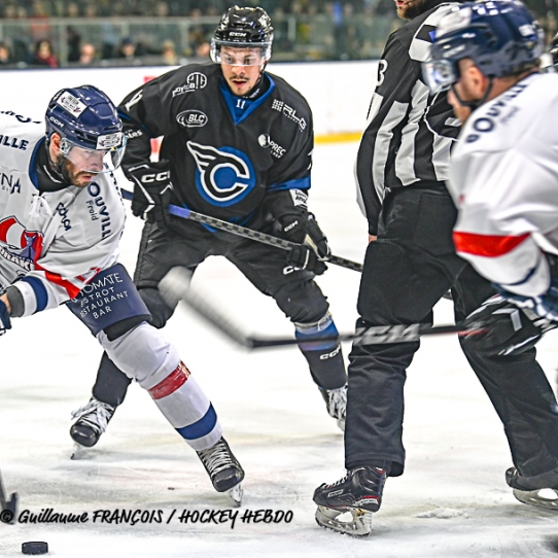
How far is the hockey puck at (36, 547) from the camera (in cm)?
486.3
